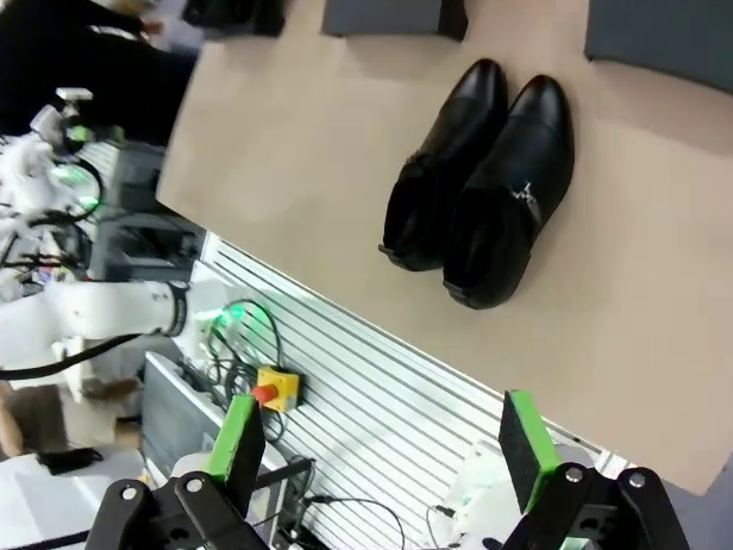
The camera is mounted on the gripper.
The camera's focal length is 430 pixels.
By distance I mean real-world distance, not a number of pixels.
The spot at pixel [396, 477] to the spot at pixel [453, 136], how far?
Somewhere around 22.3 in.
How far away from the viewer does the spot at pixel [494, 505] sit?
It's about 20.9 in away.
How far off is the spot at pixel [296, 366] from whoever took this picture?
That's 33.4 in.
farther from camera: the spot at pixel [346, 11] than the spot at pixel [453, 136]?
yes
